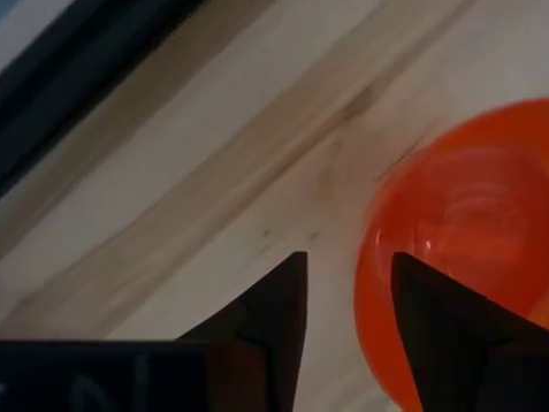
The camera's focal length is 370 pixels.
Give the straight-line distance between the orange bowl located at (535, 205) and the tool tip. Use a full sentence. The orange bowl located at (535, 205) lies roughly 0.086 meters from the fingertips.
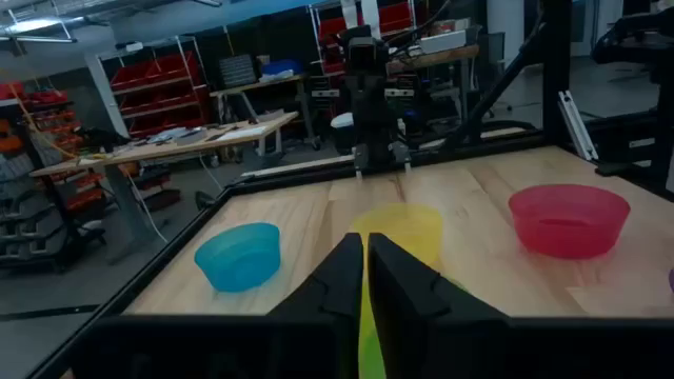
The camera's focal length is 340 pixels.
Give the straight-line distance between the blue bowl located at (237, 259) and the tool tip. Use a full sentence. The blue bowl located at (237, 259) lies roughly 0.405 meters from the fingertips.
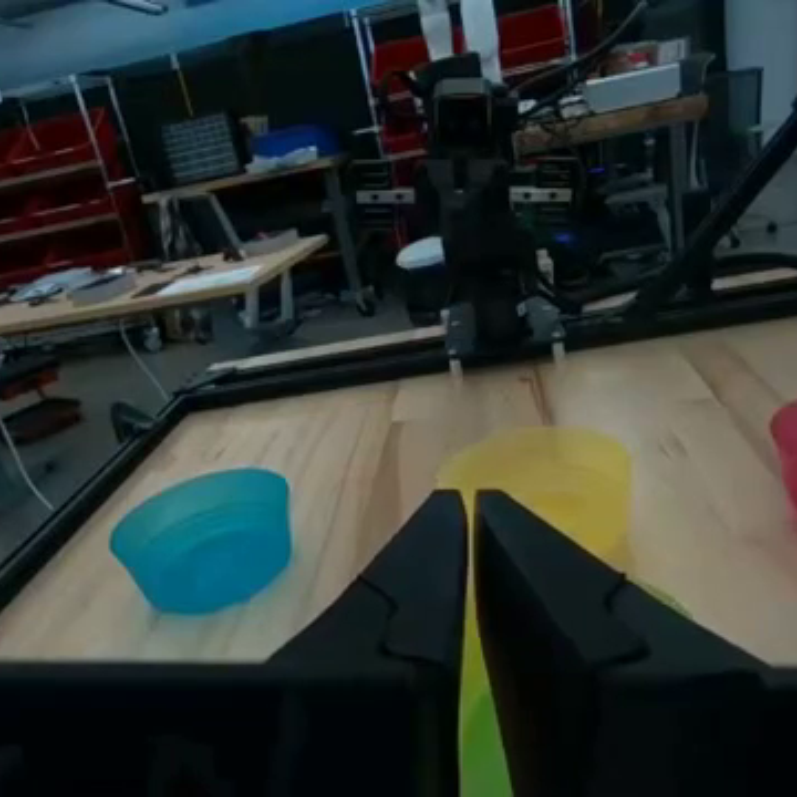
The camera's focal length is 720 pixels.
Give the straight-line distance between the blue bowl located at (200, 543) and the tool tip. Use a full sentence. The blue bowl located at (200, 543) lies roughly 0.399 meters from the fingertips.
